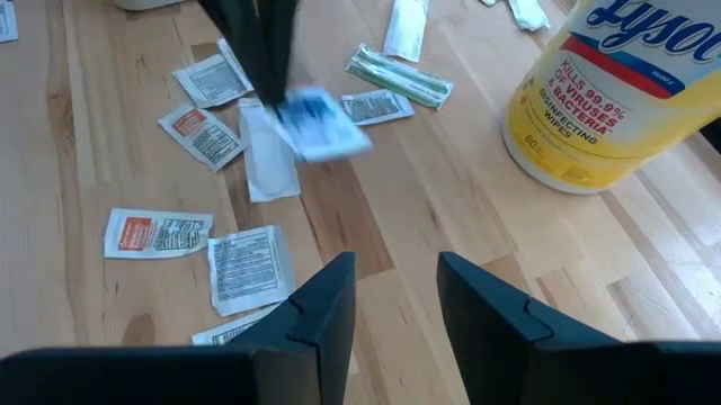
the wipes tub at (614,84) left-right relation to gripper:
Right.
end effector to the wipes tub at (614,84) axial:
113 mm.
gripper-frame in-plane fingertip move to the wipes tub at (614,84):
Right: 125 mm and up: 46 mm.
